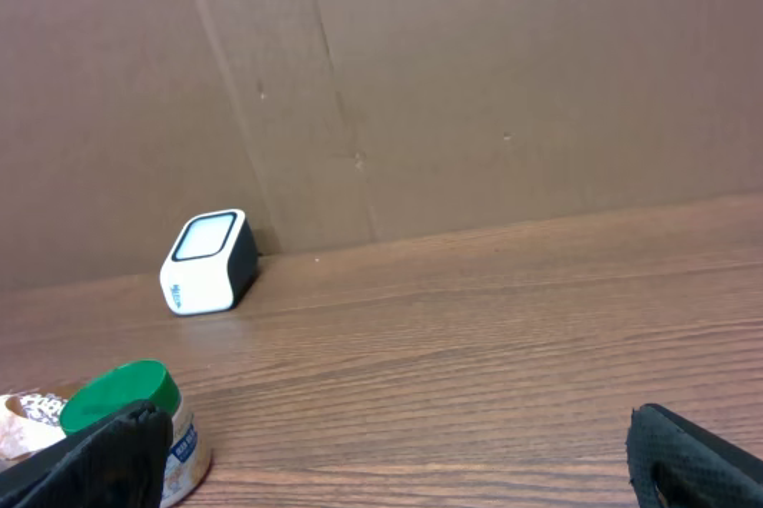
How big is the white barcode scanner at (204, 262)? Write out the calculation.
Actual size ≈ 11.5 cm
Opposite edges: (161, 270), (256, 254)
Apparent size = √((256 − 161)² + (270 − 254)²) = 96 px
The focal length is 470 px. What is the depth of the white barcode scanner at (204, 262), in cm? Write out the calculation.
Depth = focal length × actual size ÷ apparent size = 470 × 11.5 ÷ 96 = 56.3 cm
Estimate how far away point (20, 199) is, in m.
0.726
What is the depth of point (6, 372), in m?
0.536
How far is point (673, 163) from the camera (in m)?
0.557
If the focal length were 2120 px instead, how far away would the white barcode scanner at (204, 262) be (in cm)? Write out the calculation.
Depth = focal length × actual size ÷ apparent size = 2120 × 11.5 ÷ 96 = 254.0 cm
